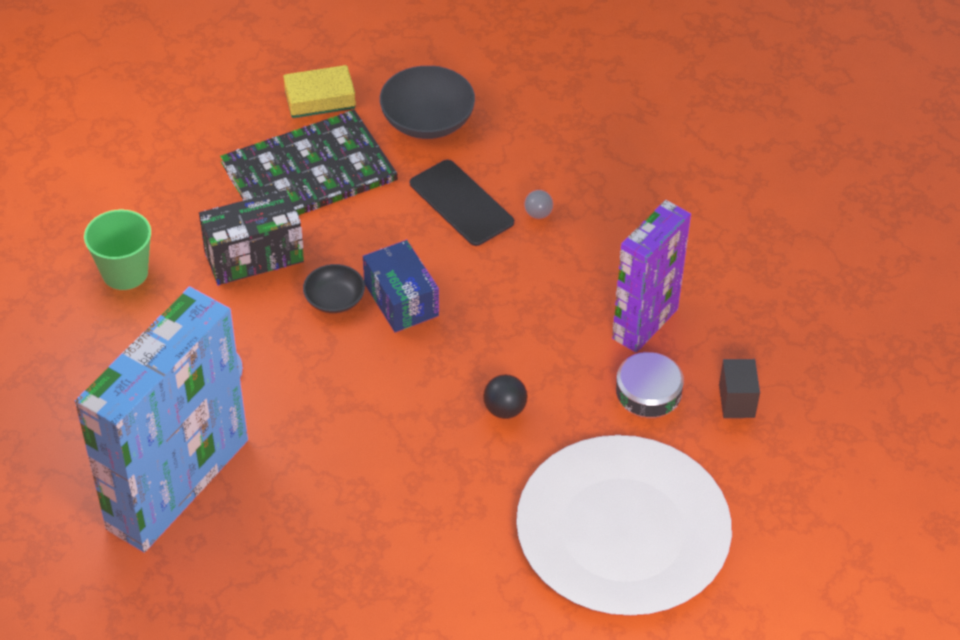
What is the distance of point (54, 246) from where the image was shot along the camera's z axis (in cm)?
267.8

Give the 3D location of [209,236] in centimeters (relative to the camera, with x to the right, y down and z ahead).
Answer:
(-35.6, -11.0, 258.4)

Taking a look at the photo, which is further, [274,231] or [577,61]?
[577,61]

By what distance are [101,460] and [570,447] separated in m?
0.58

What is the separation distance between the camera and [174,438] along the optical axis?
90.47 inches

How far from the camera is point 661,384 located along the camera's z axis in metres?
2.49

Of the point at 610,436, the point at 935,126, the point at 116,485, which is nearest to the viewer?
the point at 116,485

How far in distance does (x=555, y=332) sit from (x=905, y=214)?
1.767ft

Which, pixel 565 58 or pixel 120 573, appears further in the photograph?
pixel 565 58

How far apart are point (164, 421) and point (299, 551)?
0.800 ft

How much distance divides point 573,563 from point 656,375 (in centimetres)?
28.9

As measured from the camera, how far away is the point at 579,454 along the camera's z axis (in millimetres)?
2444

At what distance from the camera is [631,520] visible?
7.862 ft

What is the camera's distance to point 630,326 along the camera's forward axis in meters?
2.54

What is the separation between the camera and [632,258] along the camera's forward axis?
2.44m

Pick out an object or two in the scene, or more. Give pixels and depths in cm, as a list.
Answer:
- ball (538, 204): 269.1 cm

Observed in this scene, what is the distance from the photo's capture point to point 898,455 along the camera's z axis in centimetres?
246.8

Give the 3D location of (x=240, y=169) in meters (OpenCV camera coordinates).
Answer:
(-0.336, -0.211, 2.756)
